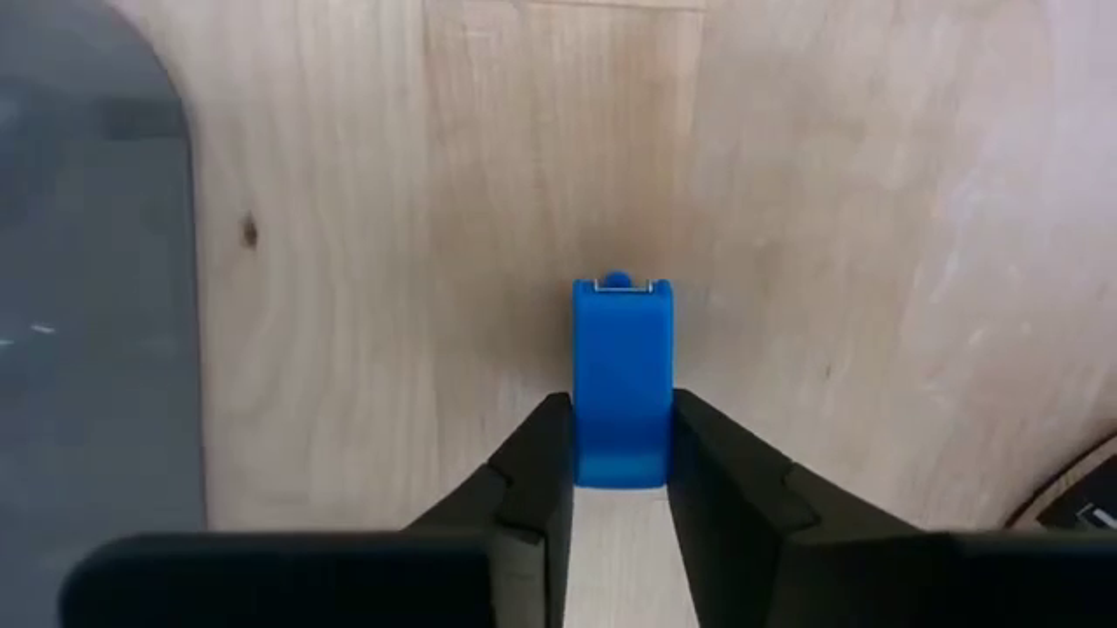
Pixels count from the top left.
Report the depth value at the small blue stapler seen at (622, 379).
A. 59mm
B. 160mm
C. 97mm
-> C. 97mm
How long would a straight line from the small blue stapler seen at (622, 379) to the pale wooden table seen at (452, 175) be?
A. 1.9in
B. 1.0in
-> A. 1.9in
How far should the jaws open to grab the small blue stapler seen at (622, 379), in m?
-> 0.017m
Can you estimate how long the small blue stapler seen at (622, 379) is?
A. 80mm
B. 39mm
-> B. 39mm
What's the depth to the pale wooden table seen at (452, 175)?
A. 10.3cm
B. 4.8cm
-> A. 10.3cm
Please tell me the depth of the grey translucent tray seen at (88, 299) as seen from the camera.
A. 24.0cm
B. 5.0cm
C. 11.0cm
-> C. 11.0cm
